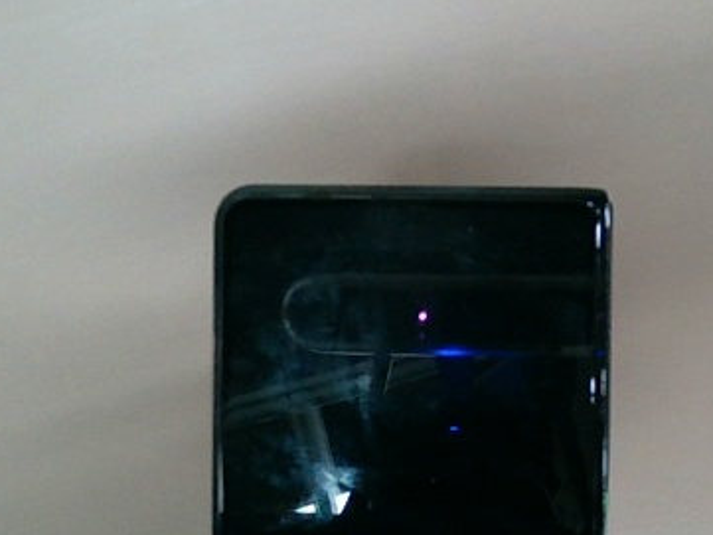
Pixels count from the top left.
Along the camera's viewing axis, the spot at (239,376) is 135 millimeters out.
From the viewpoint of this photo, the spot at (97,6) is 250 millimeters away.
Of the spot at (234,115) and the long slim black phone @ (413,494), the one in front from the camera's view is the long slim black phone @ (413,494).
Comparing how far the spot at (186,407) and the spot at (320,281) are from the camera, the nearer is the spot at (320,281).
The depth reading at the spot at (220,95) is 258 millimeters.
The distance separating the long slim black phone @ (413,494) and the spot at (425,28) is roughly 170 millimeters.
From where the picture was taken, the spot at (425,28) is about 253 millimeters away.
